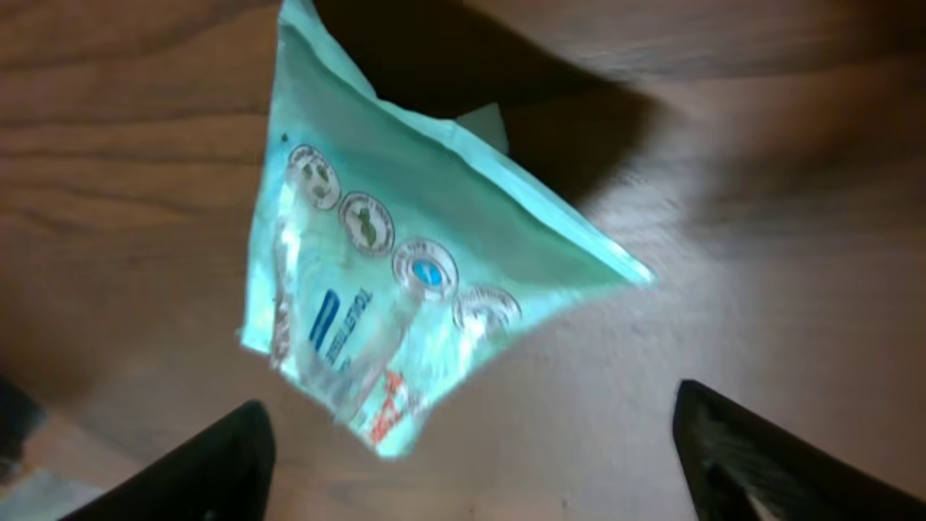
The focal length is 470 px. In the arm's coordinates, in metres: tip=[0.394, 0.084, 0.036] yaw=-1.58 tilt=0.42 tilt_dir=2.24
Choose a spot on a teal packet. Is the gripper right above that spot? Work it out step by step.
Teal packet: pixel (423, 252)
Spot straight below the gripper: (516, 281)
Gap right in the image ~ -0.012 m
Gap up in the image ~ 0.033 m
Image right, in the arm's axes = (cos(yaw), sin(yaw)) = (cos(-1.58), sin(-1.58)) = (-0.009, -1.000)
Image up, in the arm's axes = (-sin(yaw), cos(yaw)) = (1.000, -0.009)
Move = gap right * image right + gap up * image up = -0.012 * (-0.009, -1.000) + 0.033 * (1.000, -0.009) = (0.033, 0.012) m
Goal = tip + move = (0.394, 0.084) + (0.033, 0.012) = (0.427, 0.096) m
Distance to move = sqrt(0.033**2 + 0.012**2) = 0.035 m
Lined up (within 0.02 m)? 0.035 >= 0.02, so no
